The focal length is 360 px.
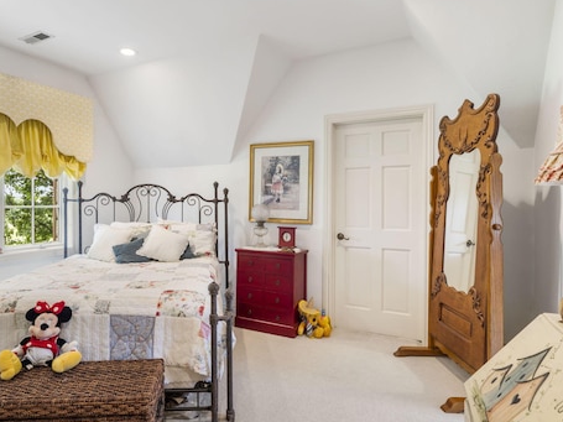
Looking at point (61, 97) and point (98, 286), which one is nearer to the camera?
point (98, 286)

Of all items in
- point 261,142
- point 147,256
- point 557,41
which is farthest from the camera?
point 261,142

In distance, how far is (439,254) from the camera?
2.79 meters

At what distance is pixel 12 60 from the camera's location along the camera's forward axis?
309cm

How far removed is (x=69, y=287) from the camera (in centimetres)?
203

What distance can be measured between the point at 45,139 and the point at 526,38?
4.01 m

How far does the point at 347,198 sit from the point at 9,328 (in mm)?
2840

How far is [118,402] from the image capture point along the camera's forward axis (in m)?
1.42

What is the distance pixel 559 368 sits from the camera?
98 cm

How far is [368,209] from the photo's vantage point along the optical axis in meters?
3.48

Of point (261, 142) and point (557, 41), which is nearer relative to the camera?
point (557, 41)

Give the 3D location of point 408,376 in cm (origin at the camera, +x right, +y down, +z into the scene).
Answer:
(88, 116, 259)

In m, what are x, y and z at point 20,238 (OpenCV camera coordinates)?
(-2.59, 0.27, 3.31)

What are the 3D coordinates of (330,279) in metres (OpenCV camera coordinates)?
(0.47, 0.66, 3.54)

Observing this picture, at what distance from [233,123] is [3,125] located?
212 centimetres

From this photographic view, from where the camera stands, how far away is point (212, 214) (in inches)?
158

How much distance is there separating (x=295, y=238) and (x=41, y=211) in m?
2.65

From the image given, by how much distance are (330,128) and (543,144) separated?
1618 millimetres

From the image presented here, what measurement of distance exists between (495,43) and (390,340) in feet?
7.99

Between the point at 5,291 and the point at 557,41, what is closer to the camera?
the point at 5,291

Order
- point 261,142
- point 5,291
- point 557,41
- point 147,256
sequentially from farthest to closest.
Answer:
point 261,142 → point 147,256 → point 557,41 → point 5,291

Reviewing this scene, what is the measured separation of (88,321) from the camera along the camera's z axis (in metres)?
1.78

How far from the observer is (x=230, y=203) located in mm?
3923
